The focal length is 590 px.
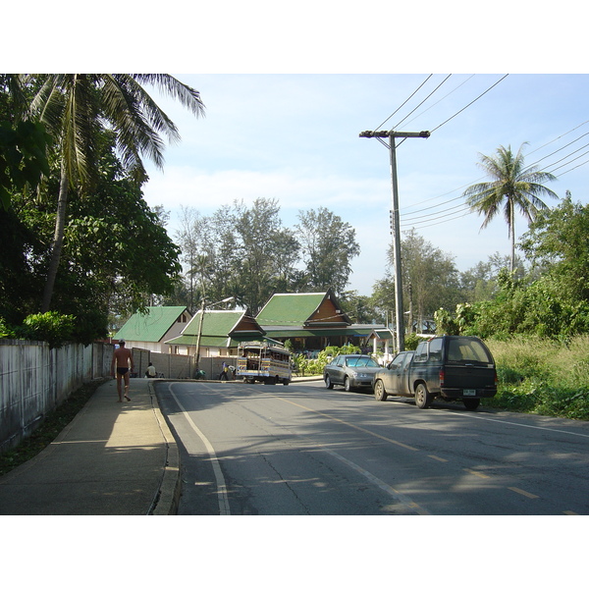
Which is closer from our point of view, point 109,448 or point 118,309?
point 109,448

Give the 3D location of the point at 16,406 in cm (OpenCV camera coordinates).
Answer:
(-477, 193, 1004)

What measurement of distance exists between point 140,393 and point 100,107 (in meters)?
9.56

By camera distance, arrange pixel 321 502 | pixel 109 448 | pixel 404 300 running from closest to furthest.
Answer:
1. pixel 321 502
2. pixel 109 448
3. pixel 404 300

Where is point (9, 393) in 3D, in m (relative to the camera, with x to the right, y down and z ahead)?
(-4.62, 1.60, 9.48)

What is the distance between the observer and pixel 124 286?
2481 centimetres

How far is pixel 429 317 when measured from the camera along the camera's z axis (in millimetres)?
76812

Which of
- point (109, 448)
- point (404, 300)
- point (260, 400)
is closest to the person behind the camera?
point (109, 448)

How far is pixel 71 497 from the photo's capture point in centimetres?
652

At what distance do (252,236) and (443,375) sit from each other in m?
62.0

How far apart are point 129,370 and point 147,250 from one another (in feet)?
18.8

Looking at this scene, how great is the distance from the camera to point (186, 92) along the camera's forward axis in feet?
57.4

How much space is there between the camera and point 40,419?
12562 millimetres

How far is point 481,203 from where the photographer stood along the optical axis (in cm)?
3778

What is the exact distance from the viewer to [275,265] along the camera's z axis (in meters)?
78.5

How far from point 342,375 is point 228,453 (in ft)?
53.2

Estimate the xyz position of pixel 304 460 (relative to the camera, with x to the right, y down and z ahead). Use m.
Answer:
(0.15, 2.49, 8.76)

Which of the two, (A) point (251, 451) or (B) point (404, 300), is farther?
(B) point (404, 300)

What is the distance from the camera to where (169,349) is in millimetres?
61062

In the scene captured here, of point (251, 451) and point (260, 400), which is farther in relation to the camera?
point (260, 400)

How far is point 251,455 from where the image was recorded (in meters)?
9.34

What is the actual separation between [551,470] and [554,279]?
55.0 ft

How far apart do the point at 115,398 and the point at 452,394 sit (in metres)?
10.2
